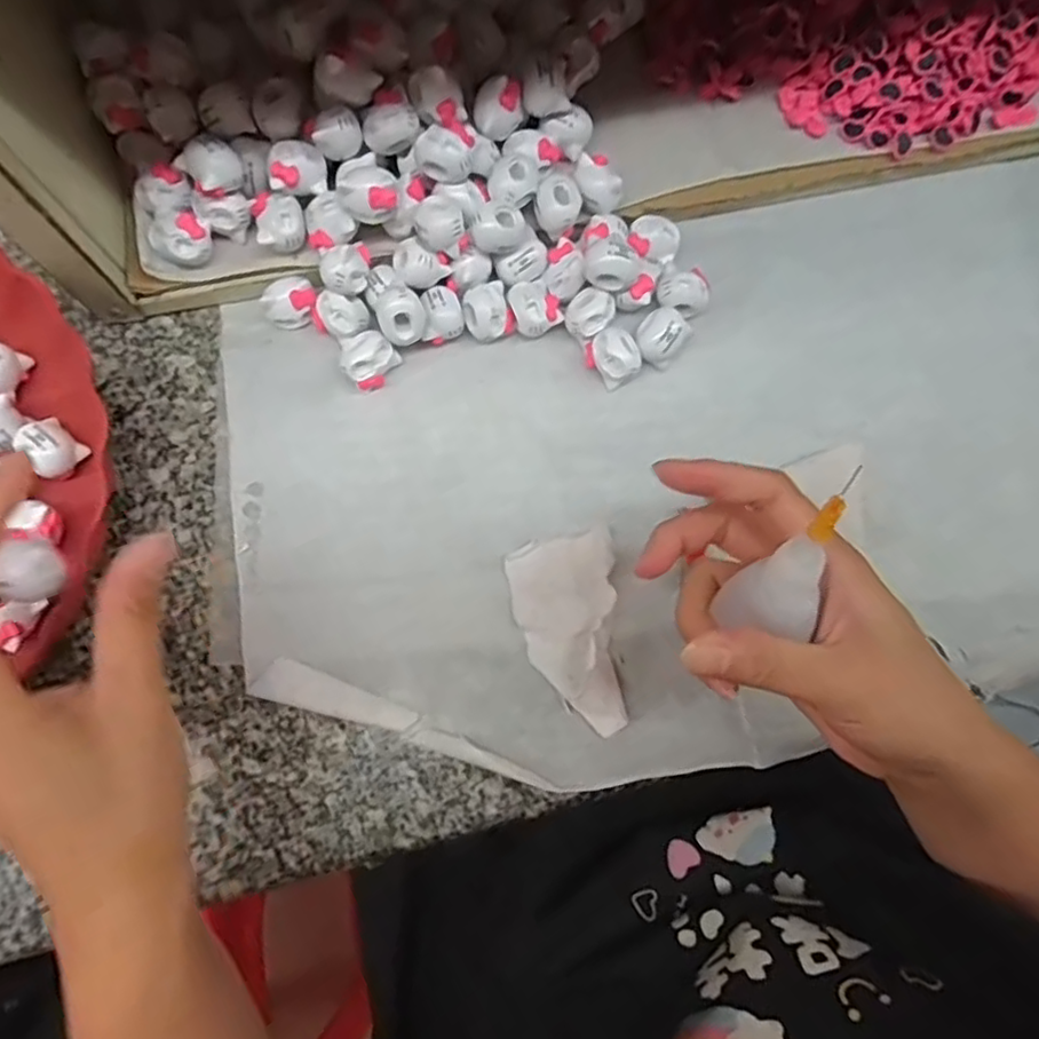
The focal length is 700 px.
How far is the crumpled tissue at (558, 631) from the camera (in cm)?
30.3
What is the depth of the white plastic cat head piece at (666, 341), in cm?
33.0
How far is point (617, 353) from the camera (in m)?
0.318
